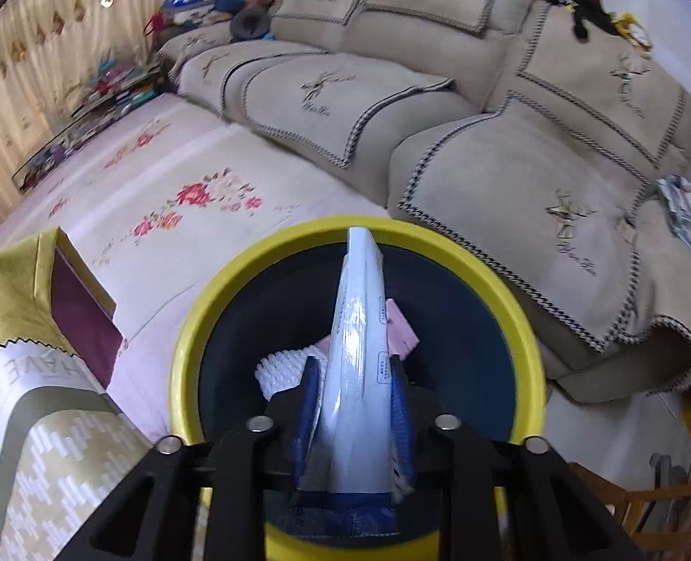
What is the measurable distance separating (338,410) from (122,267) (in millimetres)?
964

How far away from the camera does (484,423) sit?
17.9 centimetres

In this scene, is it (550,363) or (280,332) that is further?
(550,363)

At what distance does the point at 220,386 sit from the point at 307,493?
0.124 meters

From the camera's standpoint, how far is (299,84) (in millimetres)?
803

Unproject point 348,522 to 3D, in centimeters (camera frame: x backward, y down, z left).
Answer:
(-7.0, 7.3, -0.1)

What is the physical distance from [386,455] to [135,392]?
2.437 feet

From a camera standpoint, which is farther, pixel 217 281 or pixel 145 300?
pixel 145 300

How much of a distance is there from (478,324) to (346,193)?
0.756 meters

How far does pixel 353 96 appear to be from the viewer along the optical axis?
725 millimetres

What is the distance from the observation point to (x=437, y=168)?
24.43 inches

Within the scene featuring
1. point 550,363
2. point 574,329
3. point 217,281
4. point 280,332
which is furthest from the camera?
point 550,363

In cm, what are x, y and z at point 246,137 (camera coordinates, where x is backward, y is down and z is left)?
(-109.0, -59.0, 40.7)

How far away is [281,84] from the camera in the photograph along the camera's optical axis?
83.2 centimetres

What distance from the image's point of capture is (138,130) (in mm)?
1228

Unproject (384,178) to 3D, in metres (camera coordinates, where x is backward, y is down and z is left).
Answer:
(-0.748, -0.267, -0.101)

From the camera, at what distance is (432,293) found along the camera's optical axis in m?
0.221

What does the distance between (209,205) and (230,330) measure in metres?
0.828

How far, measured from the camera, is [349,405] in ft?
0.304

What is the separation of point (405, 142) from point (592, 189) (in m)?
0.543

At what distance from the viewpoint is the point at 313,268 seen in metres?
0.223

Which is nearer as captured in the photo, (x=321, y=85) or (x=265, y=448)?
(x=265, y=448)

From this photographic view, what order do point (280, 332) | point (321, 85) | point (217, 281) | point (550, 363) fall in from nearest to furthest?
point (217, 281)
point (280, 332)
point (550, 363)
point (321, 85)
